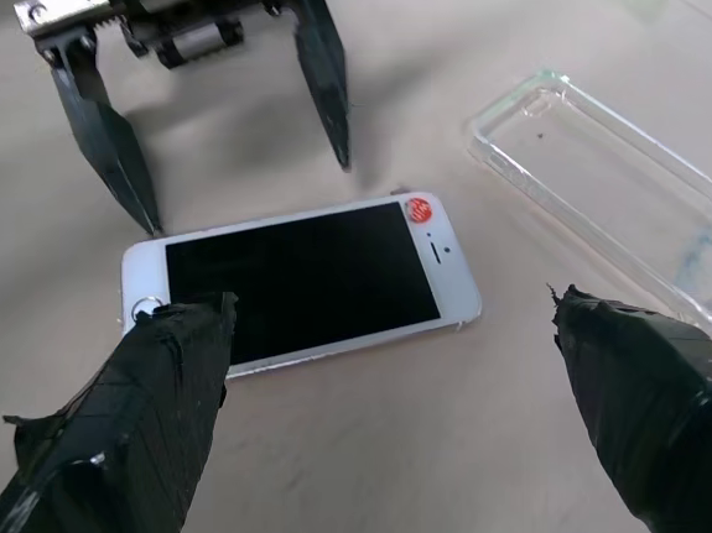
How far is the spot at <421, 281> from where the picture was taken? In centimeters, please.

17.7 centimeters

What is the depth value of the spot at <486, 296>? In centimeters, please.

17.8 centimeters

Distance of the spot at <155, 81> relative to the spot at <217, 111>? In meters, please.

0.034 meters

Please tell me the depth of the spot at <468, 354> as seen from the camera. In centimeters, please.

16.6 centimeters

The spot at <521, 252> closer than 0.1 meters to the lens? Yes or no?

no

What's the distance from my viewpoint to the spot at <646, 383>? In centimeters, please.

7.1 centimeters

